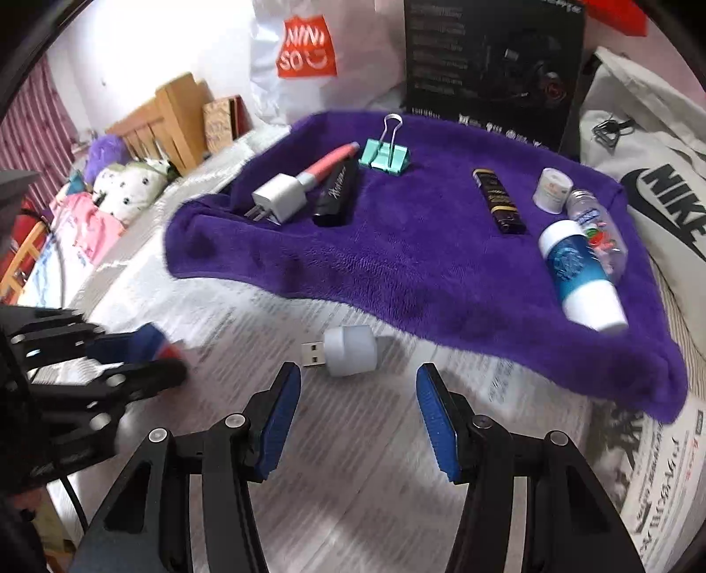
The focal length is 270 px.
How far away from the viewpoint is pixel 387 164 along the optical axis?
217 mm

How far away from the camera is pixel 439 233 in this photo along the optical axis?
173mm

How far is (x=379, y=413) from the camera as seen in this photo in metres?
0.119

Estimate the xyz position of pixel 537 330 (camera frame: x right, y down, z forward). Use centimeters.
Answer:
(7.8, 1.4, 10.0)

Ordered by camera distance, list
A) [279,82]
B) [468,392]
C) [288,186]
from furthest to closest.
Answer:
[279,82]
[288,186]
[468,392]

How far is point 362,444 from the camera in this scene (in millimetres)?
112

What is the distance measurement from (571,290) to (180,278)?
0.865ft

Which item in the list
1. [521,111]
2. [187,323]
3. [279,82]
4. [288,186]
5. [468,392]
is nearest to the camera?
[468,392]

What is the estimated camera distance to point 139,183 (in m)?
0.686

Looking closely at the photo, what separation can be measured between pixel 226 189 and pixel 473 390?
0.710 feet

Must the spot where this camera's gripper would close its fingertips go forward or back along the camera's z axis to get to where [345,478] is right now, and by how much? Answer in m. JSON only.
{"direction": "back", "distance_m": 0.027}

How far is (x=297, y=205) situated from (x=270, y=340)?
0.104 m

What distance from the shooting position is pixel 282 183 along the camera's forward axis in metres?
0.182

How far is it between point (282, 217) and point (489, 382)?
17.1cm

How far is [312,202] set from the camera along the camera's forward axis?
201mm

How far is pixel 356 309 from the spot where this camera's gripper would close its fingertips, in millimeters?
38

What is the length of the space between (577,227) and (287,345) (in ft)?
0.623

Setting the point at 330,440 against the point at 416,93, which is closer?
the point at 330,440

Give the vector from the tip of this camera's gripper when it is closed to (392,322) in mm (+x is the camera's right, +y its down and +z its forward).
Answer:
(17, -24, 12)

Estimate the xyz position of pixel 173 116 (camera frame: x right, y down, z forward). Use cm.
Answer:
(-52.9, -52.3, 50.1)

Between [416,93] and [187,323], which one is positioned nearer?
[187,323]

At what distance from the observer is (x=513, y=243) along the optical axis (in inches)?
6.48

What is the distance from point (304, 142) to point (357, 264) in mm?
190

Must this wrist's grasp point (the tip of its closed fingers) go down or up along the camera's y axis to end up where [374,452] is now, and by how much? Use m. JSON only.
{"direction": "down", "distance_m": 0.033}

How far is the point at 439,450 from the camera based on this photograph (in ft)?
0.258

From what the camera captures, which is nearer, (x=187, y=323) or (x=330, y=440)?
(x=330, y=440)

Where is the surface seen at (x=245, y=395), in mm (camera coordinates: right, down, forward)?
(-60, 50, 128)
